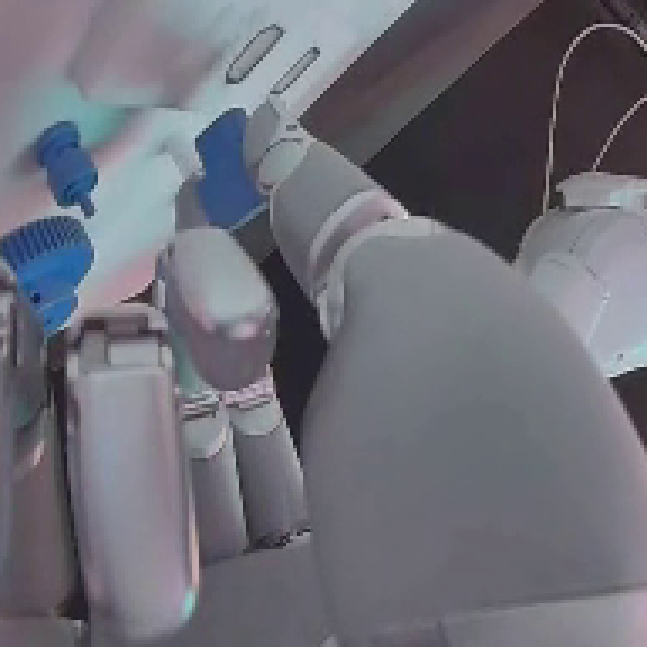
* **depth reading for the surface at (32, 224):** 13 centimeters
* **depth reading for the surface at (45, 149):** 11 centimeters
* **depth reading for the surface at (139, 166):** 16 centimeters
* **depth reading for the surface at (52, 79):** 9 centimeters
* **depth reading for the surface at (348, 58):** 23 centimeters
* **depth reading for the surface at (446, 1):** 25 centimeters
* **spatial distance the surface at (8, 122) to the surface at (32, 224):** 5 centimeters
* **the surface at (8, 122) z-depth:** 9 centimeters
